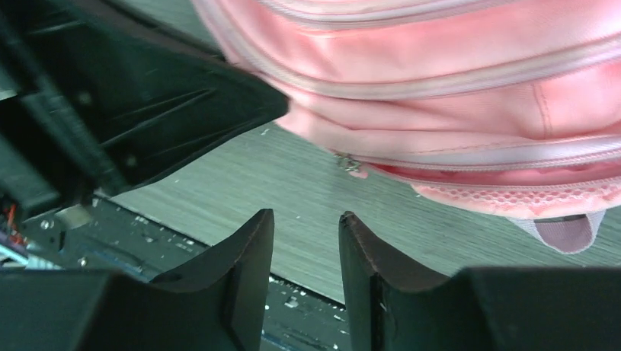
Input: what depth is the bag seen at (449, 106) at
Output: By my estimate, the bag seen at (449, 106) is 13.7 cm from the camera.
Input: what depth is point (297, 260) at
Output: By my estimate, point (297, 260) is 27.3 cm from the camera.
Input: what depth is point (468, 187) at
Output: By my estimate, point (468, 187) is 14.9 cm from the camera.
